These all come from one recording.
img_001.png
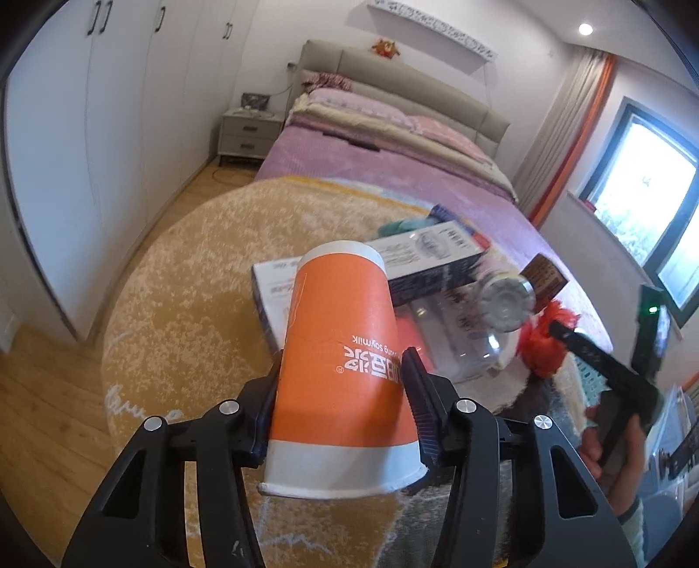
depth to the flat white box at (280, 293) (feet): 0.6
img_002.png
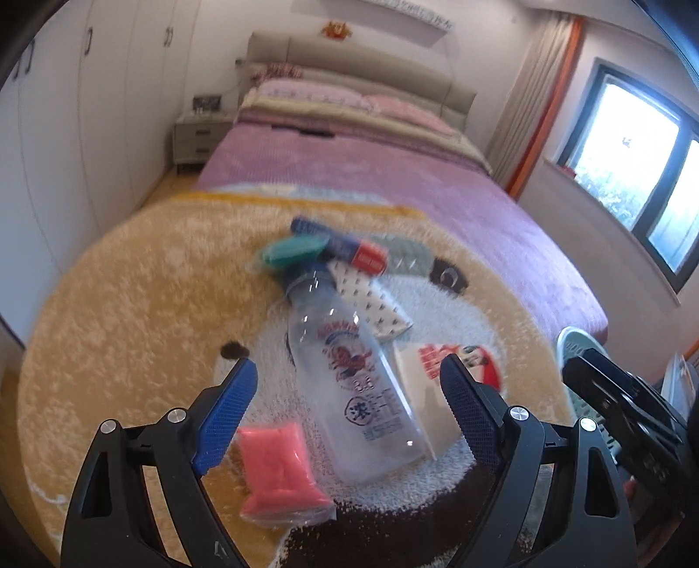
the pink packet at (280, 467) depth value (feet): 0.4
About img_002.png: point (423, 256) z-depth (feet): 1.0
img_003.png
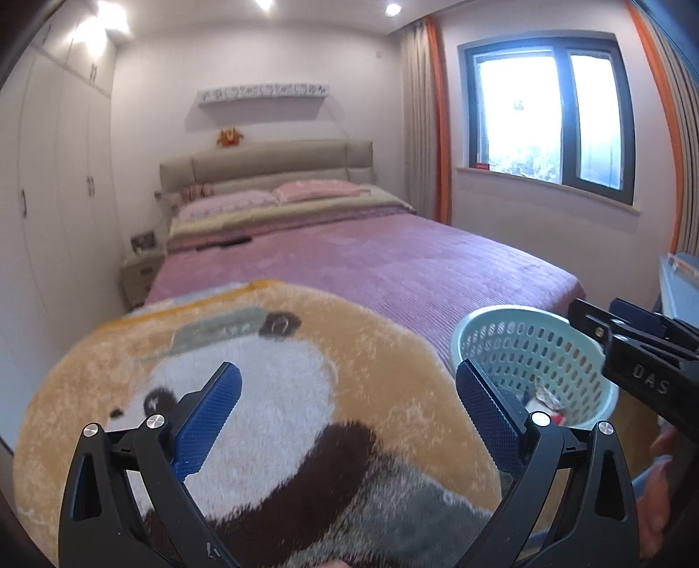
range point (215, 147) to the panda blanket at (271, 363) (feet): 7.3
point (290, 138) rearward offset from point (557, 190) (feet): 2.5
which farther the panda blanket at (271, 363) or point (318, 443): panda blanket at (271, 363)
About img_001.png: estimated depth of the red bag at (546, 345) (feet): 0.8
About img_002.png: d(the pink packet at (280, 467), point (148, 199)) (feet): 6.3
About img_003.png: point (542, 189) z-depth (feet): 4.7
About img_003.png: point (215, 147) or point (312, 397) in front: point (312, 397)
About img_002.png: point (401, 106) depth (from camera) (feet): 4.6
